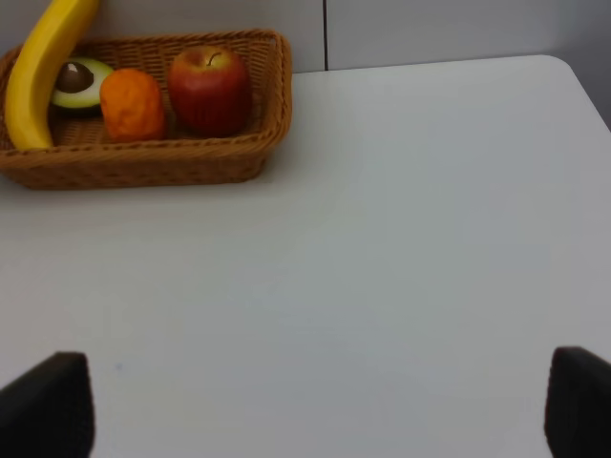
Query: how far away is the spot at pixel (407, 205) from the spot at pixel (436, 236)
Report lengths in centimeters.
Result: 4.4 cm
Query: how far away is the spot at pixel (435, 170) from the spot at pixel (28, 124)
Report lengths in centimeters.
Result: 37.5 cm
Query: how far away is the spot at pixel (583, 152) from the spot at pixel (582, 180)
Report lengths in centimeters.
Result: 4.3 cm
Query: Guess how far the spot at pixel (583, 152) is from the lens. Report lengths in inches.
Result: 21.9 in
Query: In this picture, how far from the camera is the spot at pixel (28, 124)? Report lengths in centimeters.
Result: 51.8 cm
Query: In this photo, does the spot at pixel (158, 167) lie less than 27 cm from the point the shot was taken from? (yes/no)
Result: No
